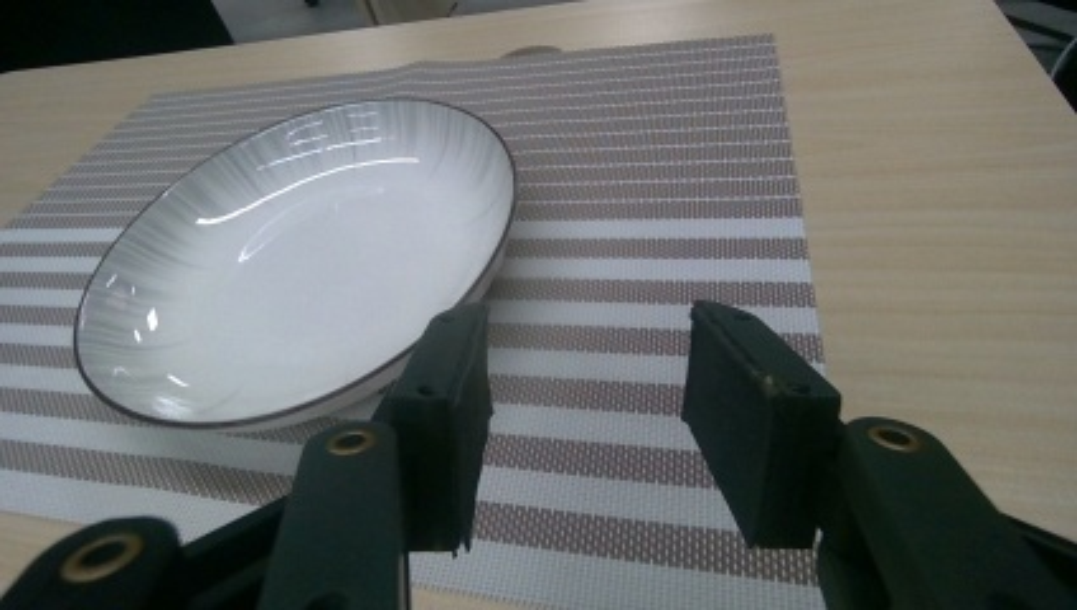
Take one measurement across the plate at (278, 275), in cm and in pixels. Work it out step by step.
Physical size ≈ 17.5 cm
Edge pixels: (84, 378), (511, 164)
Size in pixels = √((511 − 84)² + (378 − 164)²) = 478 px
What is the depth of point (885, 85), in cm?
26.6
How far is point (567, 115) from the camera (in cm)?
29.9
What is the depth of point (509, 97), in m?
0.323
